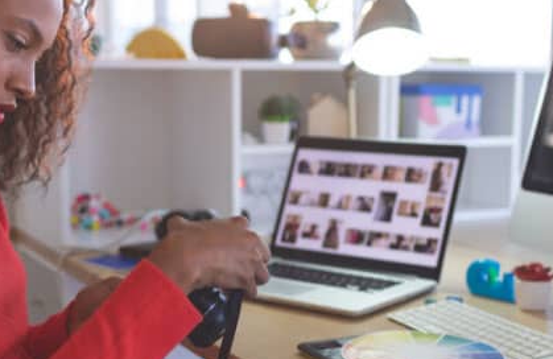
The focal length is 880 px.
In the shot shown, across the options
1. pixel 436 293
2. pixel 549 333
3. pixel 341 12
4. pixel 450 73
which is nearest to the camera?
pixel 549 333

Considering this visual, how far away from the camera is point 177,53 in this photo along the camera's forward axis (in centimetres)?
211

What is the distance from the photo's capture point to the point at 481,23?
2.66m

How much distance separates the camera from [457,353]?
1.00 meters

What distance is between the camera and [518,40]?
253cm

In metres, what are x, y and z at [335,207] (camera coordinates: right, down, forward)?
(0.10, 0.05, 1.52)

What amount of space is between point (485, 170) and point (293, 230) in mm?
1013

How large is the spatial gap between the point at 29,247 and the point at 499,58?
147 cm

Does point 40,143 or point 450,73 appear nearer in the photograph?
point 40,143

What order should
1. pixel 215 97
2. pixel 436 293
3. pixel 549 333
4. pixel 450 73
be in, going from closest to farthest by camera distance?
pixel 549 333 → pixel 436 293 → pixel 215 97 → pixel 450 73

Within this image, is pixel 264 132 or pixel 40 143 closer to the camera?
pixel 40 143

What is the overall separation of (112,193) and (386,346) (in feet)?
4.18

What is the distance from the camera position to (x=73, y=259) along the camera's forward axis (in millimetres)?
1616

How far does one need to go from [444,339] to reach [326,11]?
4.38ft

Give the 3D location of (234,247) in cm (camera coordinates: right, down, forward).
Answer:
(-4, 7, 91)

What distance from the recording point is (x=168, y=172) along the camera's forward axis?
223cm

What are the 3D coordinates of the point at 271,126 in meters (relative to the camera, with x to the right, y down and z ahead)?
(-0.01, -0.13, 2.10)

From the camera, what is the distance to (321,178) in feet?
5.11

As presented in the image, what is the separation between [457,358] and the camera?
38.8 inches

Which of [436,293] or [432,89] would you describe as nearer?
[436,293]

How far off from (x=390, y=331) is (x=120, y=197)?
1.22m

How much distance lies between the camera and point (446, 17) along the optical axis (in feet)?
9.06

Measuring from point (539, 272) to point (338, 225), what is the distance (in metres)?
0.37
